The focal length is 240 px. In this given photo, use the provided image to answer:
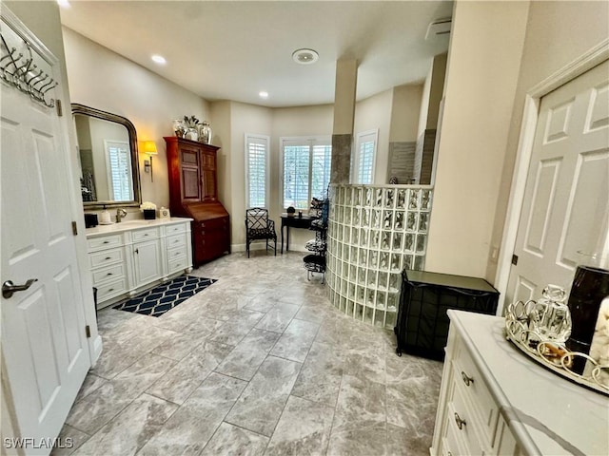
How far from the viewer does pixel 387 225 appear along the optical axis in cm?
230

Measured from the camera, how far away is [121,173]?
3.16 m

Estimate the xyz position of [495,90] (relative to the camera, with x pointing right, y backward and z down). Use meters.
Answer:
(1.43, -1.82, -1.03)

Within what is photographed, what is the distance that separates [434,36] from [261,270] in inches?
144

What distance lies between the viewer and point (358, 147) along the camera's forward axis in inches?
172

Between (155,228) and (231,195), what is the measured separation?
1.76m

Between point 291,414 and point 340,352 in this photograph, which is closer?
point 291,414

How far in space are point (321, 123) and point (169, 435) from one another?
4681 millimetres

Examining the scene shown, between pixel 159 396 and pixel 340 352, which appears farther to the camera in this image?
pixel 340 352

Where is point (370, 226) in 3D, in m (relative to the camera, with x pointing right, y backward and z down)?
(0.65, -2.38, -0.01)

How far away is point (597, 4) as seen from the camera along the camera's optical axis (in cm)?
114

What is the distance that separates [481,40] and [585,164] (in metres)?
1.25

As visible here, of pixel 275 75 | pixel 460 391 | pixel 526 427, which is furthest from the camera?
pixel 275 75

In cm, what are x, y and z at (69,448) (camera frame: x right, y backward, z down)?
(-122, -126, 115)

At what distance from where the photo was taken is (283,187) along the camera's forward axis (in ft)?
16.5

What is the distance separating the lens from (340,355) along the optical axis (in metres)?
2.04

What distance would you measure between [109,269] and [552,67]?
400 centimetres

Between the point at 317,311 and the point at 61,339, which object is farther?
the point at 317,311

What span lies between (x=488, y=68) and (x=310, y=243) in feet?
8.98

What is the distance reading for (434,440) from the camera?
4.04ft

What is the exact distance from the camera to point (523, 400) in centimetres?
64

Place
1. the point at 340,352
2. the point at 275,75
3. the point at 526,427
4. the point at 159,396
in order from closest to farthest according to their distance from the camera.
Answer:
the point at 526,427 → the point at 159,396 → the point at 340,352 → the point at 275,75

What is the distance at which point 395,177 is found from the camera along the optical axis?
380 cm
